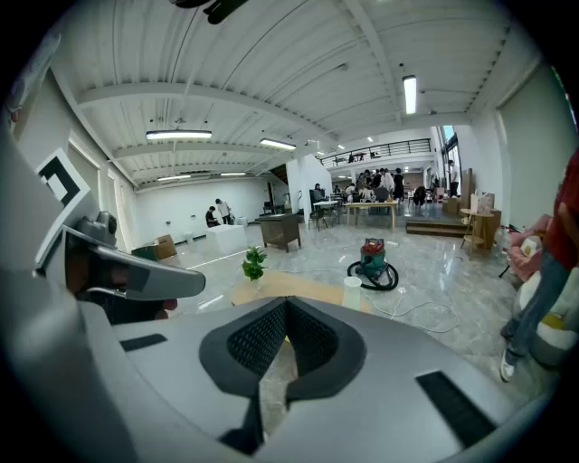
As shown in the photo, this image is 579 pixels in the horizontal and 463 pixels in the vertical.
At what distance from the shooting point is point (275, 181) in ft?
22.699

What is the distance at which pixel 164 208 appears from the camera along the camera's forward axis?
4.238 metres

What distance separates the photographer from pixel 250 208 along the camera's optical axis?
20.644 feet

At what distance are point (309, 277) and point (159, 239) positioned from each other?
4.527 meters

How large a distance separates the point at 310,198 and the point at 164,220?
5902mm

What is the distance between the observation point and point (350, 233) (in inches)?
127.36

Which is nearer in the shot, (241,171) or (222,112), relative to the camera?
(222,112)

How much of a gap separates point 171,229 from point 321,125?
6.266 metres

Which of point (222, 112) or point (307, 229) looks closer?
point (222, 112)

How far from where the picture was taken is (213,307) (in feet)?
4.800

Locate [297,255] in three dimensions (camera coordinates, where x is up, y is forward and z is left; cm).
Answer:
(-45.0, 252.9, -17.5)

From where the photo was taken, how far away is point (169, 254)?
11.617ft

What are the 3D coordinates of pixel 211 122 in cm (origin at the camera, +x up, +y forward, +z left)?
(234.5, 225.8, 164.5)

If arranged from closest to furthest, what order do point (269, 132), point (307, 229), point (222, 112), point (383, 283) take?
point (383, 283) → point (222, 112) → point (269, 132) → point (307, 229)

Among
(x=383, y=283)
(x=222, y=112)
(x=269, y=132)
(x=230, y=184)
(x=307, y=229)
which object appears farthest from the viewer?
(x=230, y=184)

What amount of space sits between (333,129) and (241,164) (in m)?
3.883

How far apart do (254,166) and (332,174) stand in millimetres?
3846

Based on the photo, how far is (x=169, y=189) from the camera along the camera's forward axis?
14.147ft

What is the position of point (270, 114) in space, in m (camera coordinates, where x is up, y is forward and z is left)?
(2.292, 2.190, 0.346)

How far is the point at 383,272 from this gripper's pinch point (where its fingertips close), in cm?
201.5

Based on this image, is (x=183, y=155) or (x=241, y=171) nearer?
(x=183, y=155)

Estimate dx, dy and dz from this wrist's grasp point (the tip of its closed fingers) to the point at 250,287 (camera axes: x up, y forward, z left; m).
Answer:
(-0.400, 0.941, 0.298)

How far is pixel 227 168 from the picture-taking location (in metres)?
5.026

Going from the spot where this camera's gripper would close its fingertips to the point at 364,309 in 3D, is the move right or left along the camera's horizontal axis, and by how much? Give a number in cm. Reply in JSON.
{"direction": "right", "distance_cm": 43.8}

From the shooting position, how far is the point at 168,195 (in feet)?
14.142

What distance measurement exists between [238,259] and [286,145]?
125.57 inches

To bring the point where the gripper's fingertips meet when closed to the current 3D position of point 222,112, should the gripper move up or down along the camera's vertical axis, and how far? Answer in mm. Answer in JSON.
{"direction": "up", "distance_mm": 2408}
